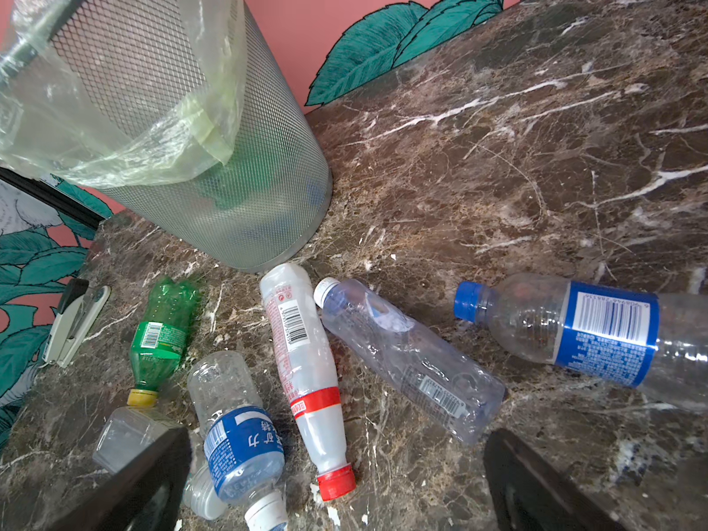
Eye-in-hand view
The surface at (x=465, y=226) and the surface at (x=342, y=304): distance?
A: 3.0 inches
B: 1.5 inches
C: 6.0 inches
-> C
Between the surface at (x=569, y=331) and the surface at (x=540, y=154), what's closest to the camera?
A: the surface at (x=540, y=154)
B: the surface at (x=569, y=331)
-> B
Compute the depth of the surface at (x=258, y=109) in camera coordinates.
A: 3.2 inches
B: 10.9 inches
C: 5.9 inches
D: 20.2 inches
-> B
